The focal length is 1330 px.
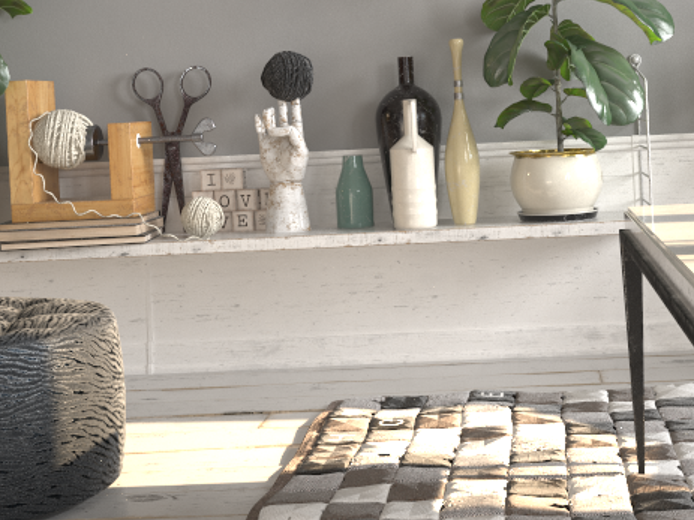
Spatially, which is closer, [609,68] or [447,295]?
[609,68]

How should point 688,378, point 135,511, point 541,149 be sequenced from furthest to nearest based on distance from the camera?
point 541,149 > point 688,378 > point 135,511

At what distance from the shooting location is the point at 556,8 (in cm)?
357

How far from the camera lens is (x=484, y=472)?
2.50m

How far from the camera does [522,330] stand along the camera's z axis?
368cm

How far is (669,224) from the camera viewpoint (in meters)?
2.01

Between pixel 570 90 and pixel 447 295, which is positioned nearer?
pixel 570 90

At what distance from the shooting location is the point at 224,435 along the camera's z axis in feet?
9.97

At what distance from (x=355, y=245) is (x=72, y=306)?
2.94 feet

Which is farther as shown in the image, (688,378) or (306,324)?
(306,324)

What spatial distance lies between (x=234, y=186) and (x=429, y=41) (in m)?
0.67

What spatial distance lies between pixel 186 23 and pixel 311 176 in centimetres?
55

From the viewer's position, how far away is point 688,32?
3.53m

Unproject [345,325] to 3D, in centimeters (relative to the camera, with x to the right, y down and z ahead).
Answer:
(0, 18, 376)

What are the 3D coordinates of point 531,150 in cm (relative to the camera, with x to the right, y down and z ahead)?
(50, -29, 354)

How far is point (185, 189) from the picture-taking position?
3.77 m

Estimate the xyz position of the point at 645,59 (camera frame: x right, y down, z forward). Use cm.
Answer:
(82, -55, 356)

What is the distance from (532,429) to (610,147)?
1.08 meters

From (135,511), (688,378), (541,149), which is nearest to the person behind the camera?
(135,511)

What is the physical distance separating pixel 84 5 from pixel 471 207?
4.08 feet

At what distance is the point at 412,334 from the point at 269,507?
4.55 feet

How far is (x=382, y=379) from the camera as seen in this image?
3.51 meters

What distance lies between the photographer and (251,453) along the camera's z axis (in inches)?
113
